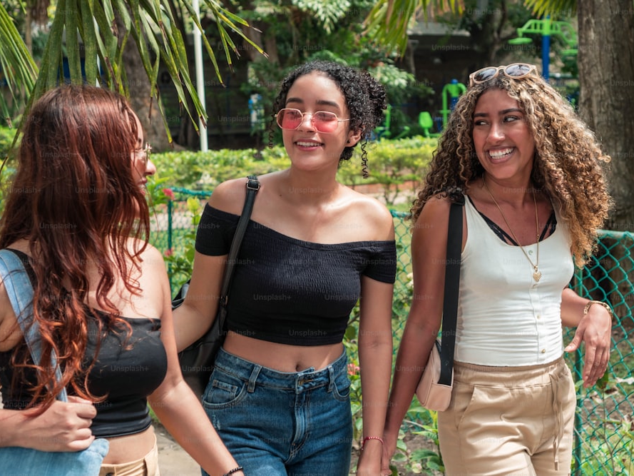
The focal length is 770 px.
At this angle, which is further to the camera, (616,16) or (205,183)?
(205,183)

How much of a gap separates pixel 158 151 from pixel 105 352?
57.7 feet

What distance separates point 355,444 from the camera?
3.97 m

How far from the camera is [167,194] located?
435cm

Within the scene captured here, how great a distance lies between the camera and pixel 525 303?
2240mm

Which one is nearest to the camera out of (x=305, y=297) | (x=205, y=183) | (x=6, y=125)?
(x=305, y=297)

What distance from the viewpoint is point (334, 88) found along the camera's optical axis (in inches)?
88.8

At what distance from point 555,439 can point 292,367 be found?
2.66 feet

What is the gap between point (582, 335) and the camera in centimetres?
229

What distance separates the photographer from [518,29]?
18604 mm

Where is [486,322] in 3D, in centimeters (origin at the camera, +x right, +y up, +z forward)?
(49, -25, 224)

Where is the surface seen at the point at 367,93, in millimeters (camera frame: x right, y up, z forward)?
(155, 441, 2359)

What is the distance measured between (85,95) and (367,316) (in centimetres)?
106

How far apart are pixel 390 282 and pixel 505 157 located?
499 mm

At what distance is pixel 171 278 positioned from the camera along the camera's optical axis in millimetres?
4689

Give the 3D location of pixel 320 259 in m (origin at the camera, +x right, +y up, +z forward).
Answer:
(0.01, -0.06, 2.16)

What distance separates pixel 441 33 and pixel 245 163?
46.1ft

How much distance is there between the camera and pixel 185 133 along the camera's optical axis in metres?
22.8

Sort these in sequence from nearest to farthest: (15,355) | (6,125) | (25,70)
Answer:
(15,355) → (25,70) → (6,125)

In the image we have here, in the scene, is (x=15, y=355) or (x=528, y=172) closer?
(x=15, y=355)

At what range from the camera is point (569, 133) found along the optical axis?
7.69ft

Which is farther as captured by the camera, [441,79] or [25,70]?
[441,79]

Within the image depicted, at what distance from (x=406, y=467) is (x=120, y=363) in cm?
238
